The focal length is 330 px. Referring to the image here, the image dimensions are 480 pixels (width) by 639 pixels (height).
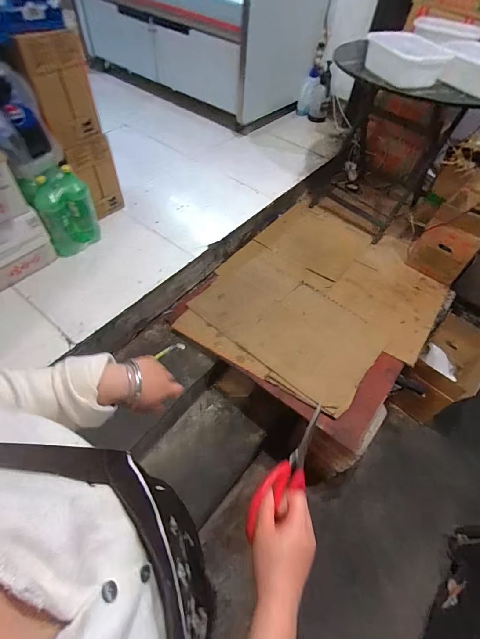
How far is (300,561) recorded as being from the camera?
36.3cm

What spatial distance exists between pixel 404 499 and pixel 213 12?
2.852 meters

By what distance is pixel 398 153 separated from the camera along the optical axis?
6.537 feet

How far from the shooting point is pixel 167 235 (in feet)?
5.138

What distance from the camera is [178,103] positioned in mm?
2432

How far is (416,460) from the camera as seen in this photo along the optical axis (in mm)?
1565

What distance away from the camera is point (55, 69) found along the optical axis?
3.594 ft

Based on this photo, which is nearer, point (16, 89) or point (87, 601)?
point (87, 601)

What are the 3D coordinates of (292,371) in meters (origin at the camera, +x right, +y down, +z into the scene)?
(0.199, 0.198, 1.244)

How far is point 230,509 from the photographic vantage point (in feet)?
4.286

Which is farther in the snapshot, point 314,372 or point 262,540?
point 314,372

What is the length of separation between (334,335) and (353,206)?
93.6 centimetres

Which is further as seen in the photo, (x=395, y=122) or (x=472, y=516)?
(x=395, y=122)

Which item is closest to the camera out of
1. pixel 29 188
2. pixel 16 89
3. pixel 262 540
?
pixel 262 540

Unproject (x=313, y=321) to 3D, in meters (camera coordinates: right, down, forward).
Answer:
(0.316, 0.009, 1.413)

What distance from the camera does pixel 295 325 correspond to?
1394mm

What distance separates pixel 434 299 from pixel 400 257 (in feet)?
0.963

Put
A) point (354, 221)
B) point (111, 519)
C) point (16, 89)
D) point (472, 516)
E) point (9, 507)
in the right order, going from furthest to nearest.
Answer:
1. point (354, 221)
2. point (472, 516)
3. point (16, 89)
4. point (111, 519)
5. point (9, 507)

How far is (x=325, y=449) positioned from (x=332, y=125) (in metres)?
2.090

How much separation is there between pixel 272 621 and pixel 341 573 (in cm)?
108.6

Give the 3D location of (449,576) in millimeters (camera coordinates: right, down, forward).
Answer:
(769, 947, 1213)

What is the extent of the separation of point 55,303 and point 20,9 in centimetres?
93.0

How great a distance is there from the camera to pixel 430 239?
1.500 metres
